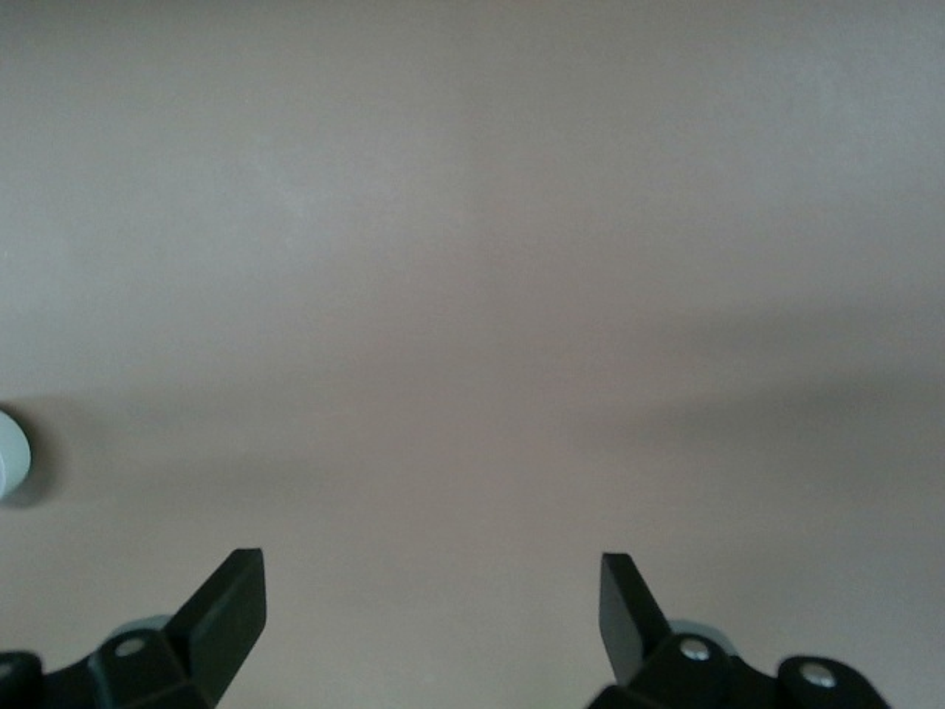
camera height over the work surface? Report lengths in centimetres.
52.4 cm
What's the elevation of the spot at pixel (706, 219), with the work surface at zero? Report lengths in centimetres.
0.0 cm
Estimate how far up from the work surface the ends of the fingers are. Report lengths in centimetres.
37.8 cm
